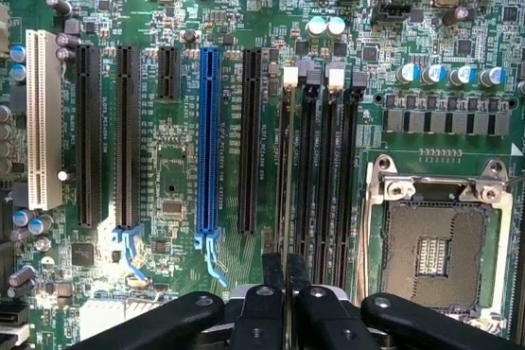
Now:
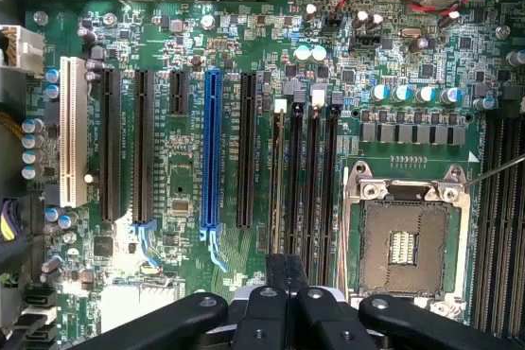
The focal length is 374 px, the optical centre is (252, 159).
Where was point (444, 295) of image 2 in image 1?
[480, 311]
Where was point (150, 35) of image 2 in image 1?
[135, 5]
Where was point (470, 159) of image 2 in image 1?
[513, 152]
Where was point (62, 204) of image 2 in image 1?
[31, 206]
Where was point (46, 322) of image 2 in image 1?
[17, 342]
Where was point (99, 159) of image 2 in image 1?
[76, 153]
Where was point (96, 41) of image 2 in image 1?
[71, 12]
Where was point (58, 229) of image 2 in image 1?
[28, 235]
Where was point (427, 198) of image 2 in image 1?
[461, 198]
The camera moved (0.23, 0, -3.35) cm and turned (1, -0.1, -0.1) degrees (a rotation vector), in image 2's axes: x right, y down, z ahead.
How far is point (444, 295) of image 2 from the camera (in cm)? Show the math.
Same point in image 1: (480, 311)
Lens distortion: small
Without the rotation = (480, 311) rotated by (-1, 0.1, 0.1) degrees = (482, 319)
Disparity in x = 482 − 444 = 38 px
Pixels from centre = 482 − 252 = 230 px
Depth = (focal length × move right − pixels from centre × move ahead) ÷ disparity = (374 × 0.23 − 230 × (-3.35)) ÷ 38 = (86.02 − (-770.5)) ÷ 38 = 856.52 ÷ 38 = 22.5 cm
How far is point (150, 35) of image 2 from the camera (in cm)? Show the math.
Same point in image 1: (135, 5)
Lens distortion: small
Without the rotation = (135, 5) rotated by (-1, 0.1, 0.1) degrees = (137, 12)
Disparity in y = 12 − 35 = -23 px
Pixels from centre = 12 − 159 = -147 px
Depth = (focal length × move down − pixels from centre × move ahead) ÷ disparity = (374 × 0 − (-147) × (-3.35)) ÷ (-23) = (0 − 492.45) ÷ (-23) = -492.45 ÷ (-23) = 21.4 cm
